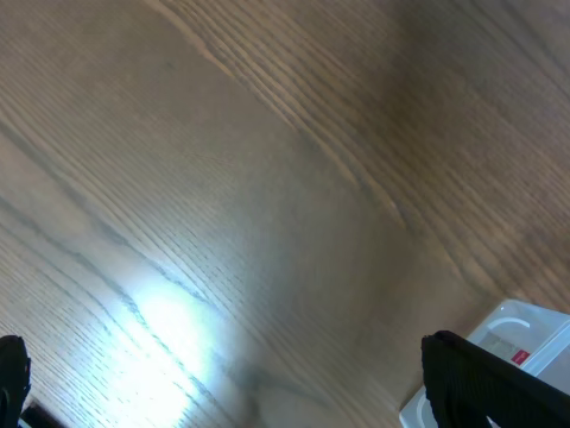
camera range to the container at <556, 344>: 27.7cm.
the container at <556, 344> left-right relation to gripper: Right.
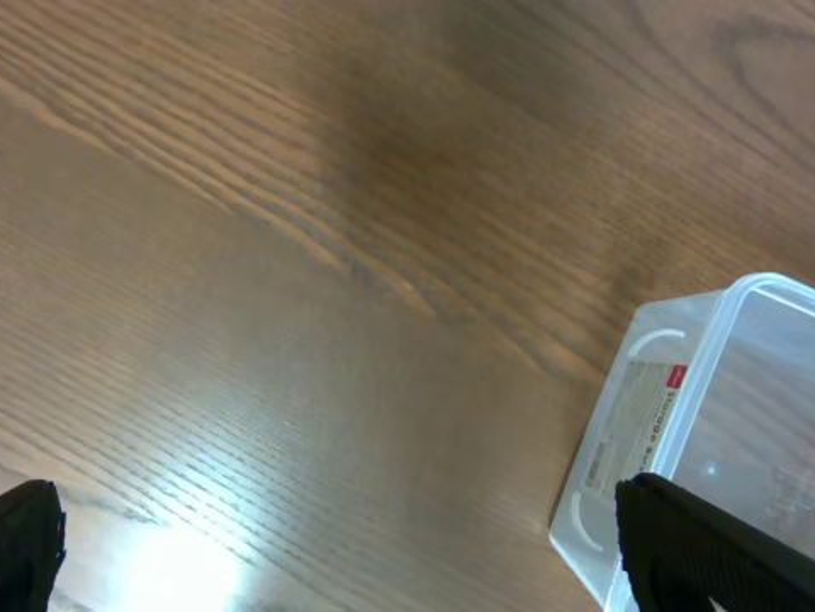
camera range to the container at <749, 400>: 35.3cm.
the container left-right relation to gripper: Right.
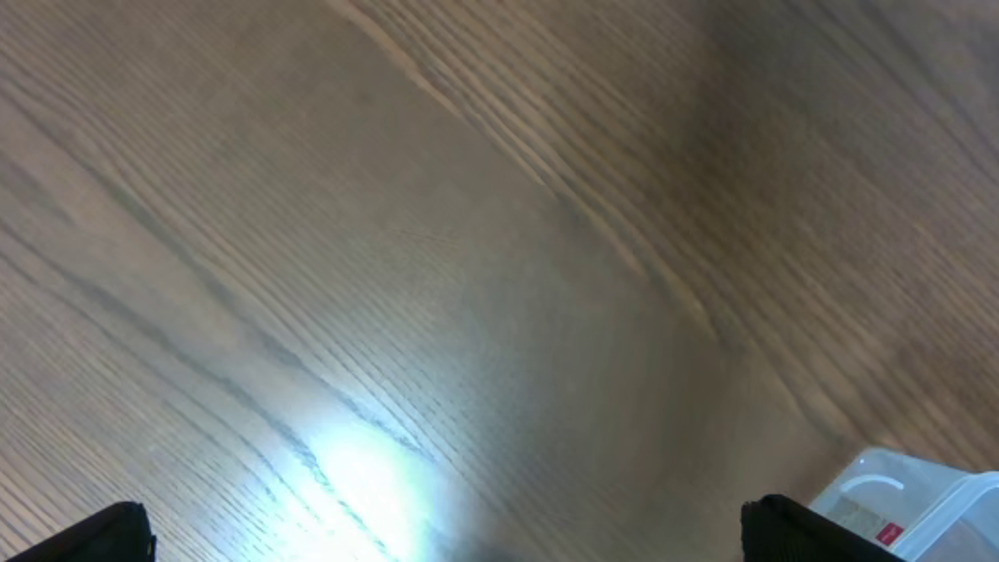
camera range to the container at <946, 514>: 27.6cm.
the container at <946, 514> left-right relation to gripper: Right.
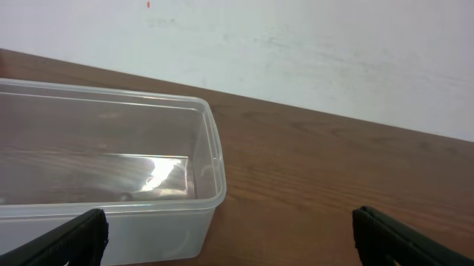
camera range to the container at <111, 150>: 34.5cm.
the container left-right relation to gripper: Left.
